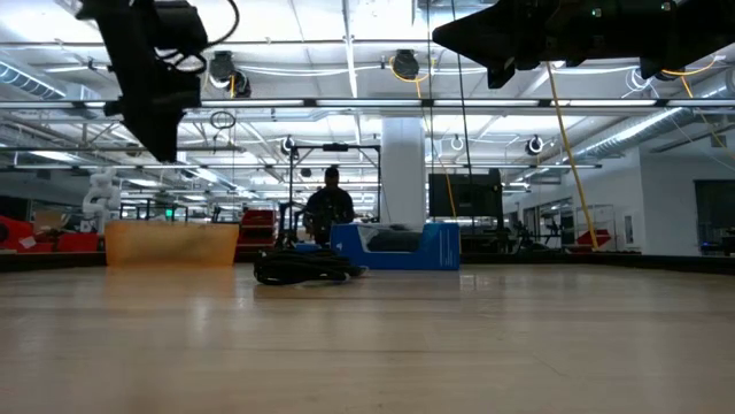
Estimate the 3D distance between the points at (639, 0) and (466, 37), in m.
0.148
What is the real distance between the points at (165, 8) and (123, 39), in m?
0.083
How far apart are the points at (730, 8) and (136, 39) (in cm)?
64.8
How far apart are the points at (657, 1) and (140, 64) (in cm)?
59.0
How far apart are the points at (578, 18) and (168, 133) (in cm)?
52.8
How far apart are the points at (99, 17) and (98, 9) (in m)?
0.013
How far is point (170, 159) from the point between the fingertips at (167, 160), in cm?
2.0
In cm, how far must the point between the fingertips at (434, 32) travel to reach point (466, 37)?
3.2
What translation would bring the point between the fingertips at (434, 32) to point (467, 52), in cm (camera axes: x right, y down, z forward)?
3.3, 1.7, 0.4
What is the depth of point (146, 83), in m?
0.517
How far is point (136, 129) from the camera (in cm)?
55.6
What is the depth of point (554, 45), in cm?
33.2
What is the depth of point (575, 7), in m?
0.267
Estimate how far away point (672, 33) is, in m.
0.331
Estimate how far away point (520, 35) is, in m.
0.325
